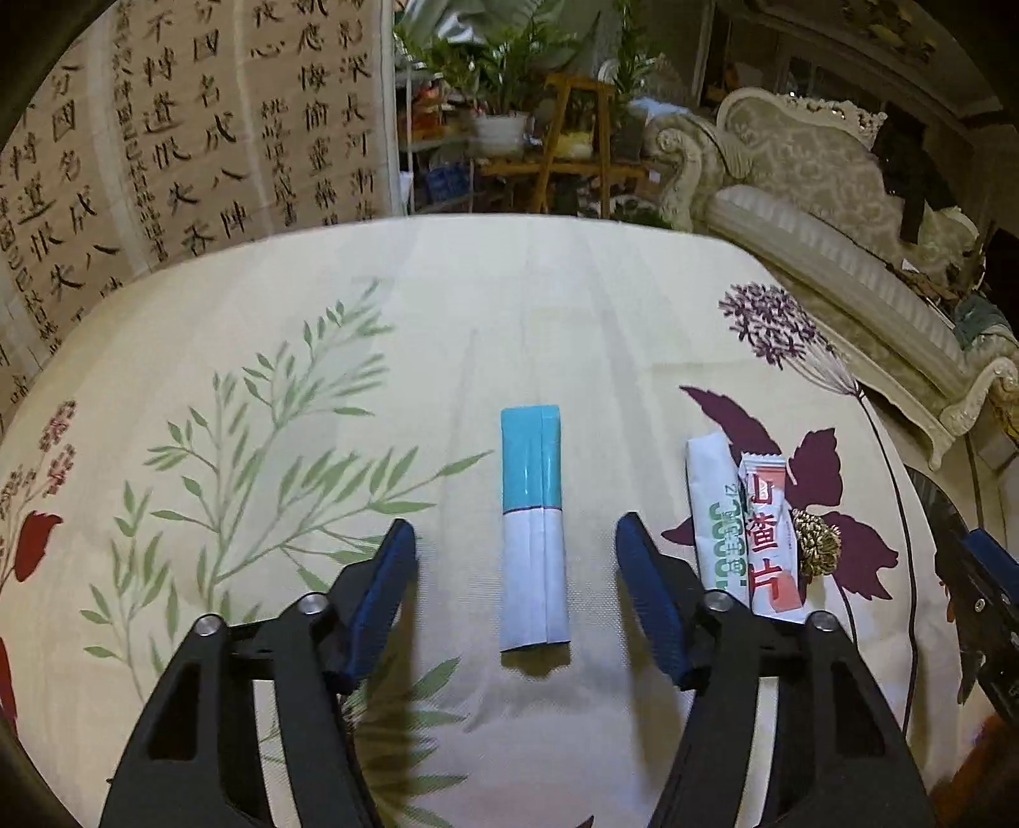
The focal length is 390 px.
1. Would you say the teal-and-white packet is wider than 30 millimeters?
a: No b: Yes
a: No
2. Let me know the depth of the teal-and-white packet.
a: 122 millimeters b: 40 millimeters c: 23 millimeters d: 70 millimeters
a: 122 millimeters
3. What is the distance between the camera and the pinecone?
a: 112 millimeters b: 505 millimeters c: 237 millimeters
a: 112 millimeters
